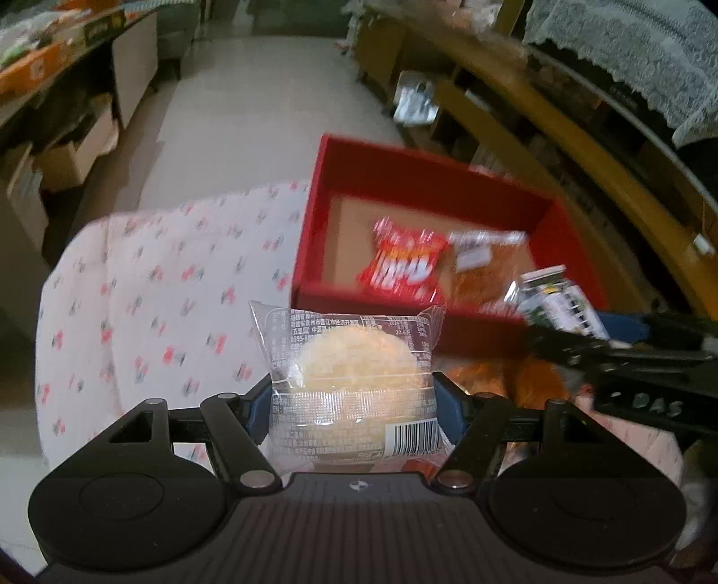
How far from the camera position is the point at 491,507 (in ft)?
0.163

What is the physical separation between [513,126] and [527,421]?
2.060 feet

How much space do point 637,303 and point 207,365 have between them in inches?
19.47

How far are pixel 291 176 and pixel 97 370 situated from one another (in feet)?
2.395

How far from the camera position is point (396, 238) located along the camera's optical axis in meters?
0.307

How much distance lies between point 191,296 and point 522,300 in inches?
9.49

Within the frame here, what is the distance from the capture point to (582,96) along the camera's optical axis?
1.975ft

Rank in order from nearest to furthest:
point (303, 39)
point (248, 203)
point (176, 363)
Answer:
point (176, 363) → point (248, 203) → point (303, 39)

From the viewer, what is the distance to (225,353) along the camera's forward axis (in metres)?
0.230

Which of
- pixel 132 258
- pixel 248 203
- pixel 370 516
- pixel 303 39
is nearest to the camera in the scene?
pixel 370 516

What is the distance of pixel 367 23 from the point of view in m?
1.035

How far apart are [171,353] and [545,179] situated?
1.818 ft

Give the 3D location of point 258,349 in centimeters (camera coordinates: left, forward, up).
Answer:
(7.6, 23.9, -3.2)

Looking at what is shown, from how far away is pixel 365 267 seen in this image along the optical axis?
1.004 feet

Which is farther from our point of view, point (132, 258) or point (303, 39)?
point (303, 39)

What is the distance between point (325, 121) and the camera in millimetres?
1013

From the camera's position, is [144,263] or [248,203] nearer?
[144,263]

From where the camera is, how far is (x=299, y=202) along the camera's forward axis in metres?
0.331

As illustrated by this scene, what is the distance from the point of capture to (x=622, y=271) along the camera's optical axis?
1.156ft

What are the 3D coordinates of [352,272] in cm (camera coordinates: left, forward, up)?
(0.7, 29.9, 3.1)

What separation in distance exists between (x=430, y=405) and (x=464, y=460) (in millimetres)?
66

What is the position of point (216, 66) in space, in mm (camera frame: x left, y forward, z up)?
(720, 1239, 1198)

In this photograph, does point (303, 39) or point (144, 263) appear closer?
point (144, 263)
